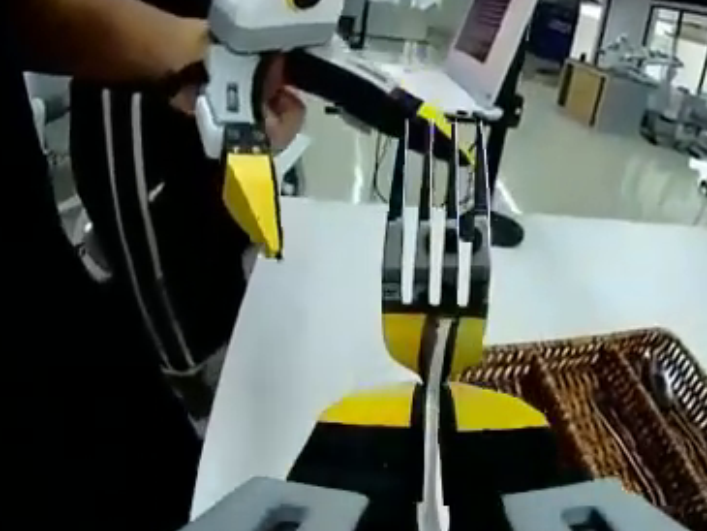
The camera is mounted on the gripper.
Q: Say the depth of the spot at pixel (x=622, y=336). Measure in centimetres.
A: Approx. 32.2 centimetres.
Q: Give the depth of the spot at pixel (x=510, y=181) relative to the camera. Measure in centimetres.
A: Approx. 288.2 centimetres.
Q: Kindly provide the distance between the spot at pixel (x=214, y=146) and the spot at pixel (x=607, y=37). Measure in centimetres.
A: Approx. 662.8 centimetres.
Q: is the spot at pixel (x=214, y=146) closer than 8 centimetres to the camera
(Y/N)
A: N.
